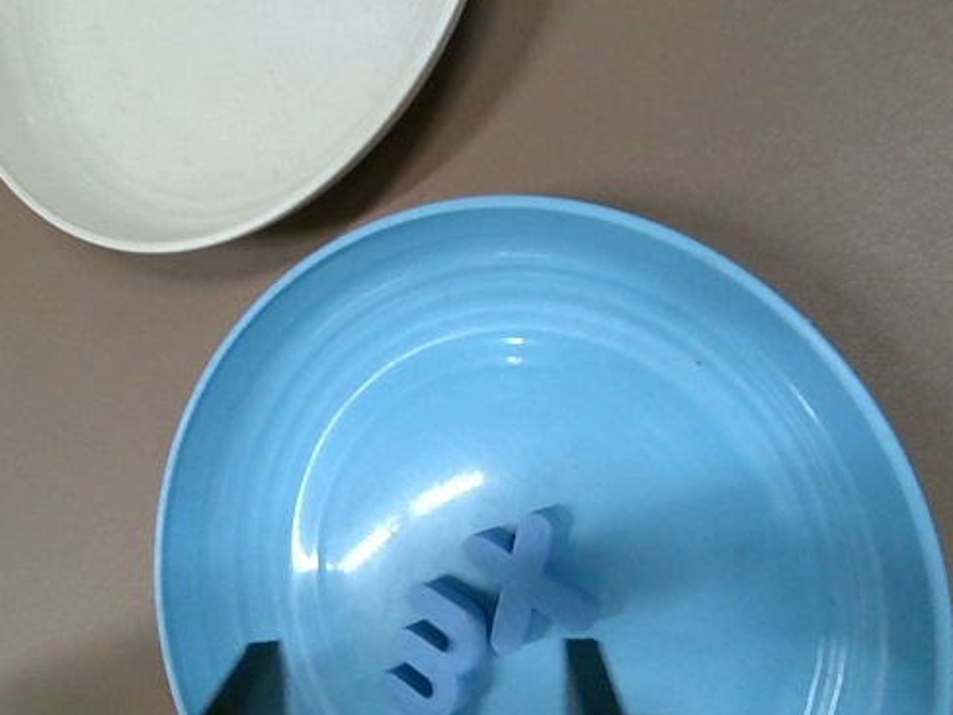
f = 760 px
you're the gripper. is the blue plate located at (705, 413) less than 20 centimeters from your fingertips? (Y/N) Y
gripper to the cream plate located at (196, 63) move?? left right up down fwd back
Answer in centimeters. left by 7.3 centimeters; up by 15.3 centimeters; forward by 8.5 centimeters
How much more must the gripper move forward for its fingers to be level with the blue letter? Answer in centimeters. roughly 3.3 centimeters
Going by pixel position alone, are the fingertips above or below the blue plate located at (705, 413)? below
